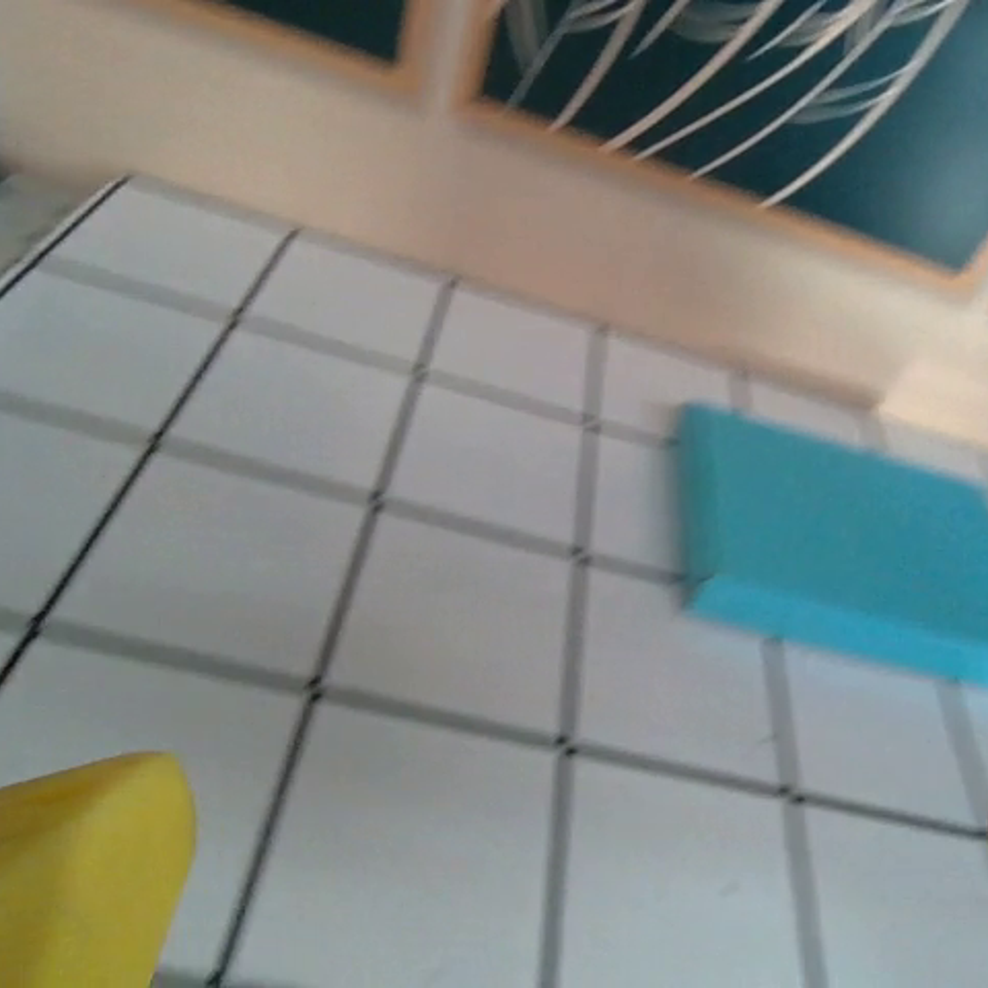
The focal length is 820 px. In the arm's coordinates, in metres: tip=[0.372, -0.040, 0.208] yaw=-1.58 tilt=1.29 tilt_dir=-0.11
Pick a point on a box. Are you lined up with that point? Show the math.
Box: pixel (855, 546)
Where the gripper would land if lowered vertically: below the picture
Offset right in the picture ~ 0.202 m
Offset up in the picture ~ 0.243 m
Picture right, in the arm's axes = (cos(yaw), sin(yaw)) = (cos(-1.58), sin(-1.58)) = (-0.009, -1.000)
Picture up, in the arm's axes = (-sin(yaw), cos(yaw)) = (1.000, -0.009)
Move = offset right * picture right + offset up * picture up = 0.202 * (-0.009, -1.000) + 0.243 * (1.000, -0.009) = (0.241, -0.204) m
Target = tip + move = (0.372, -0.040) + (0.241, -0.204) = (0.613, -0.244) m
Length of the move = sqrt(0.241**2 + (-0.204)**2) = 0.316 m
Lined up (within 0.02 m)? 0.316 >= 0.02, so no
